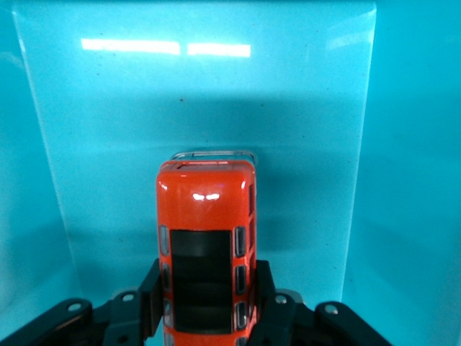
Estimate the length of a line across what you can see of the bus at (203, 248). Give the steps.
Physical size: about 4.6 cm
Edges: (159, 249), (255, 248)
Size in the image = sqrt((255 - 159)^2 + (249 - 248)^2) = 96 px
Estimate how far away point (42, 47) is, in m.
0.16
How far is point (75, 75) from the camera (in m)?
0.17
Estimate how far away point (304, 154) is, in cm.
19.5
